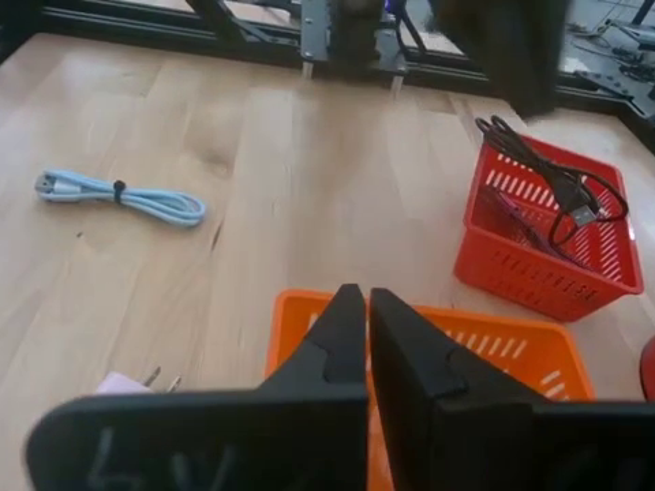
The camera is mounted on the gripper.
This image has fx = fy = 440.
Can you tell how far the point at (440, 382) is from the camera?

approximately 6.5 cm

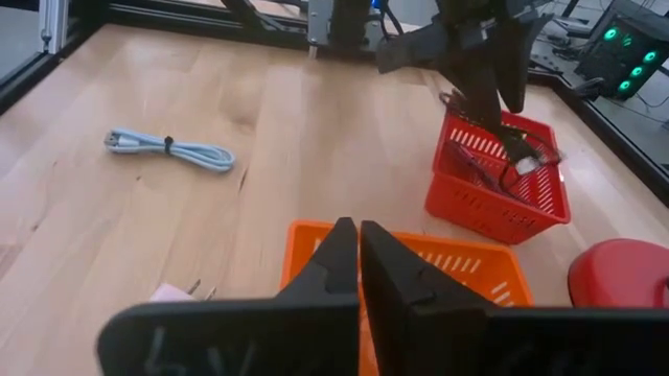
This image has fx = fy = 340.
Can you tell how far the point at (211, 191) is from the camera?

approximately 29.6 cm

